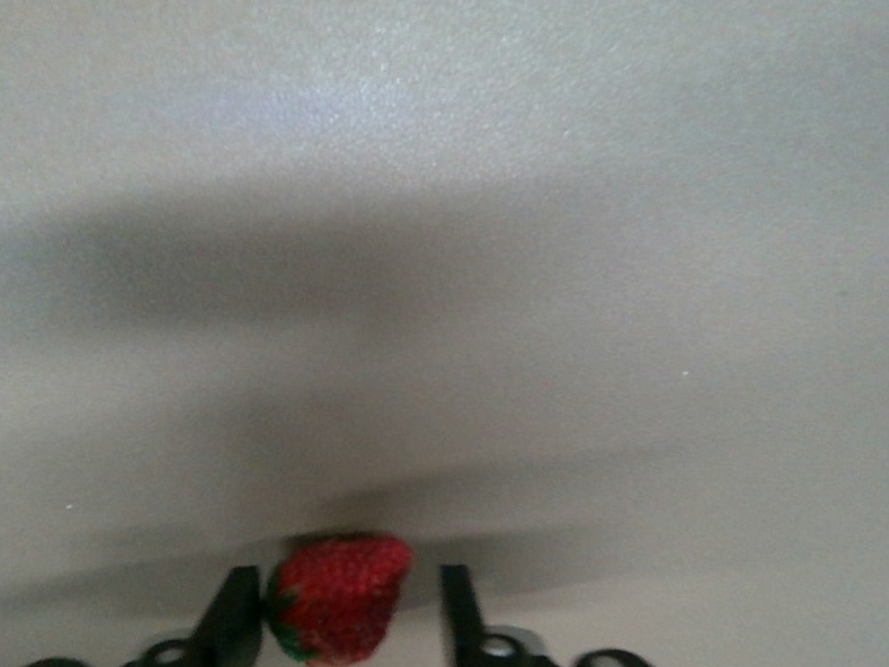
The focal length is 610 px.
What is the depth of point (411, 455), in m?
0.15
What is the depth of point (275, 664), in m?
0.17
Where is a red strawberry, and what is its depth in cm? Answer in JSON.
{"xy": [333, 595], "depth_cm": 14.4}
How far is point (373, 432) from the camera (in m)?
0.15
